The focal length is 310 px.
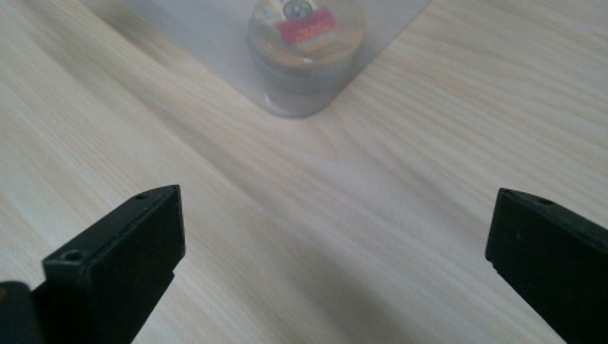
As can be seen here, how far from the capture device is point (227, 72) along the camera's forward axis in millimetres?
202

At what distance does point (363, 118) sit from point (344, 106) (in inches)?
0.54

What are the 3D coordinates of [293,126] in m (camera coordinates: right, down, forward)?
(-0.006, -0.027, 0.186)

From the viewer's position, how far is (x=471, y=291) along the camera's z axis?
0.492 feet

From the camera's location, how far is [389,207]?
16.7cm

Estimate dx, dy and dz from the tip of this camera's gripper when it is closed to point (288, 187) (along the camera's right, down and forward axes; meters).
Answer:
(-0.017, 0.002, 0.058)

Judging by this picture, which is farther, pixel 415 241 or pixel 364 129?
pixel 364 129

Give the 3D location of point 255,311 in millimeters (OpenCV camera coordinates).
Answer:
(-22, 66, 146)

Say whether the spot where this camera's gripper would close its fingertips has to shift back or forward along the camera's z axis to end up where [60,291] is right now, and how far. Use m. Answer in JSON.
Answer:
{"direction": "back", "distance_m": 0.059}

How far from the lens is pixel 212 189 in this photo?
6.70 inches

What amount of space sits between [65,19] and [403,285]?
0.926 ft

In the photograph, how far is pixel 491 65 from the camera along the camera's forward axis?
20.6cm

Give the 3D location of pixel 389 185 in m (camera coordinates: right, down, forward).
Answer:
(0.047, 0.008, 0.172)

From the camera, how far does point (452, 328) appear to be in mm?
143

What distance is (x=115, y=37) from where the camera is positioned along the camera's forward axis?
21.4 cm

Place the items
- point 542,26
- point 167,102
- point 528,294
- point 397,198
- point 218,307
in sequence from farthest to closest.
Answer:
1. point 542,26
2. point 167,102
3. point 397,198
4. point 218,307
5. point 528,294

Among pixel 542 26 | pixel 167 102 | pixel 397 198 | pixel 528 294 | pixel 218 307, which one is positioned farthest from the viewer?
pixel 542 26

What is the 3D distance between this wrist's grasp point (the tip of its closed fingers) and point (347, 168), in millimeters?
66

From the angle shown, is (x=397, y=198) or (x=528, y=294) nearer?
(x=528, y=294)

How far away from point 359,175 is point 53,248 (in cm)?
16.3

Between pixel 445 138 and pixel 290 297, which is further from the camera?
pixel 445 138

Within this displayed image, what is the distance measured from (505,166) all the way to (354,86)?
0.10m

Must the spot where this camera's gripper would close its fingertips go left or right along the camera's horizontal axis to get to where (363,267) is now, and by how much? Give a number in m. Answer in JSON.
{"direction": "right", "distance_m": 0.021}

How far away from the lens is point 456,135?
0.605ft

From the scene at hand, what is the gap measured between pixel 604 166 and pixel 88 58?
0.33m

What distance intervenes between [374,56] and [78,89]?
0.632 ft

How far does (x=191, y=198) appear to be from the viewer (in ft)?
0.55
